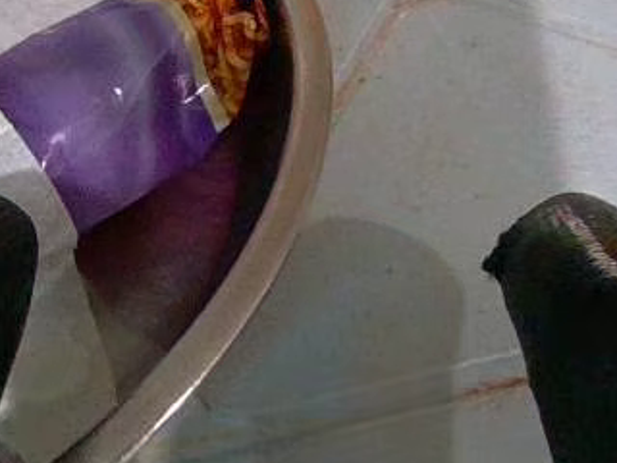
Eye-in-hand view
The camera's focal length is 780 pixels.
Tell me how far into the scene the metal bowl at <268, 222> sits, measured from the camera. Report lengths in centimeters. 10.6 centimeters.
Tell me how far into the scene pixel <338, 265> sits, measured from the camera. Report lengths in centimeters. 13.1 centimeters.
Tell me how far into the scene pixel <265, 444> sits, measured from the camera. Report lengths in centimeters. 11.3 centimeters.
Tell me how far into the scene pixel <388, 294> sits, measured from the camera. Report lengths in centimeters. 12.7 centimeters.
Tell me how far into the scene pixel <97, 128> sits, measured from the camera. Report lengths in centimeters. 11.3 centimeters.
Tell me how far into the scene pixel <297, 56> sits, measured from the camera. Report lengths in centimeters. 12.1 centimeters.
